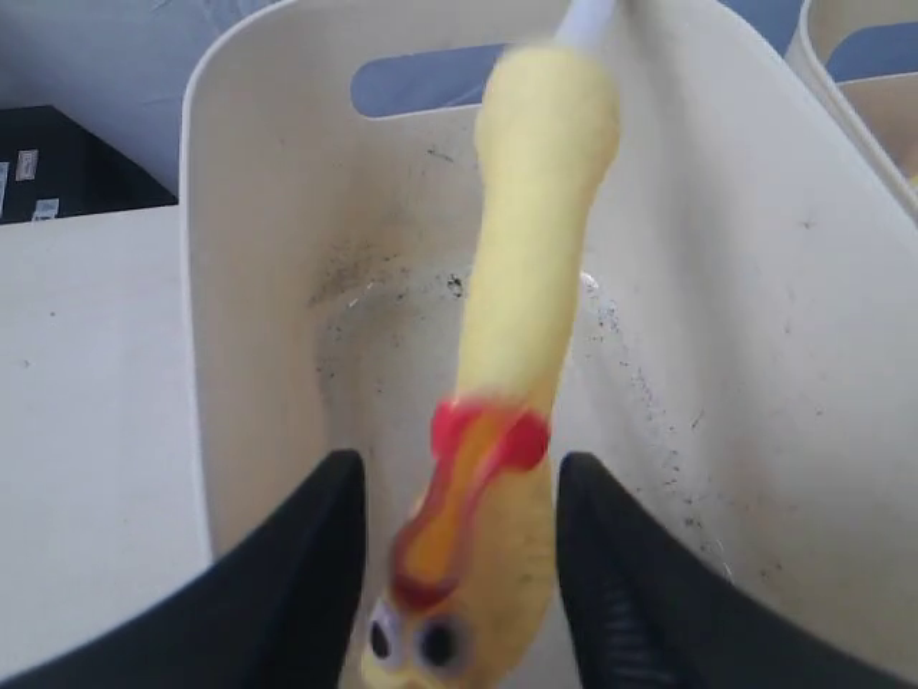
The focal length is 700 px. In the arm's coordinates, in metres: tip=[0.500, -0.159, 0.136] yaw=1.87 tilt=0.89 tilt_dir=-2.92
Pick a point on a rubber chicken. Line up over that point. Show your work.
Rubber chicken: pixel (537, 122)
Going straight down, the gripper lands at: (418, 622)
Gap right in the picture ≈ 0.014 m
Gap up in the picture ≈ 0.074 m
Picture right, in the arm's axes = (cos(yaw), sin(yaw)) = (cos(1.87), sin(1.87)) = (-0.295, 0.956)
Picture up, in the arm's axes = (-sin(yaw), cos(yaw)) = (-0.956, -0.295)
Move = gap right × picture right + gap up × picture up = 0.014 × (-0.295, 0.956) + 0.074 × (-0.956, -0.295) = (-0.075, -0.008) m
Goal = tip + move = (0.500, -0.159) + (-0.075, -0.008) = (0.425, -0.167) m
Length of the move = √((-0.075)² + (-0.008)²) = 0.075 m
Lined up before moving (within 0.02 m)? 0.075 ≥ 0.02, so no
